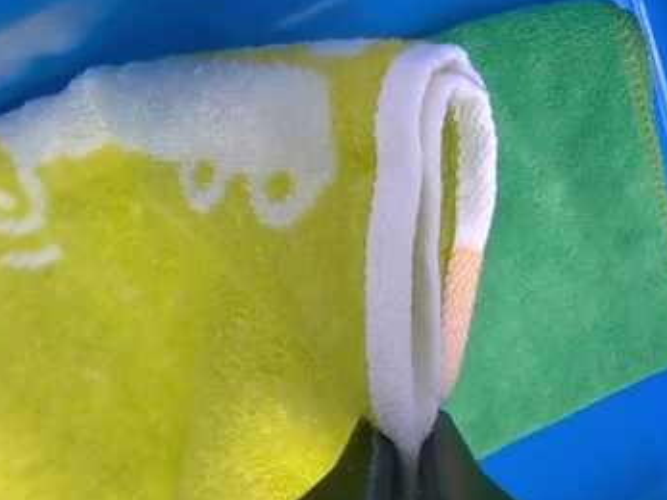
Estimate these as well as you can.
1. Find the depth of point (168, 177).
roughly 18.1 centimetres
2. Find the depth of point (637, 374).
roughly 26.7 centimetres
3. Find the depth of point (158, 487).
roughly 22.6 centimetres
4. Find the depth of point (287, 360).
roughly 15.9 centimetres
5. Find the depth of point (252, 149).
roughly 15.2 centimetres
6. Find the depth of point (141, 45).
roughly 21.2 centimetres
